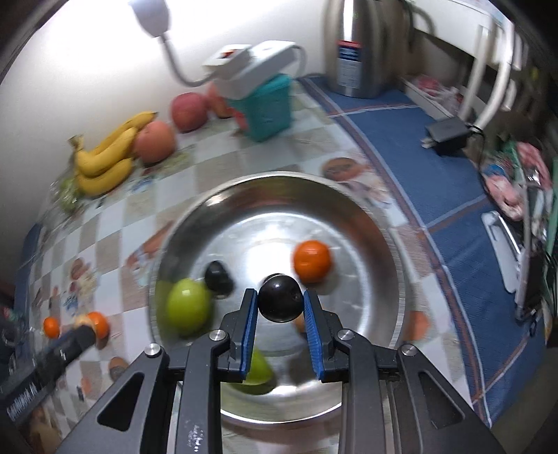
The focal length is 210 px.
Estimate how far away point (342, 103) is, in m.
0.31
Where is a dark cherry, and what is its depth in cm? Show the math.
Position in the image: (279, 295)
Edges: (280, 274), (280, 322)
Span in pixels = 322 − 274 = 48 px
True span ≈ 2.8 cm
Depth = focal length × true span / span in pixels = 210 × 2.8 / 48 = 12.2 cm
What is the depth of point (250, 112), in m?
0.24
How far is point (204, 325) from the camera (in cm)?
18.7
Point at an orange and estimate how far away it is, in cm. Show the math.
Position in the image: (310, 257)
Edges: (307, 241), (317, 282)
Span in pixels = √((317 − 307)² + (282 − 241)²) = 42 px
True span ≈ 3.5 cm
Depth = focal length × true span / span in pixels = 210 × 3.5 / 42 = 17.5 cm
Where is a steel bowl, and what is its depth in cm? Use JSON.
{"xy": [248, 224], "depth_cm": 22.5}
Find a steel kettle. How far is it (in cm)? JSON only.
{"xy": [369, 66], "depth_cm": 25.7}
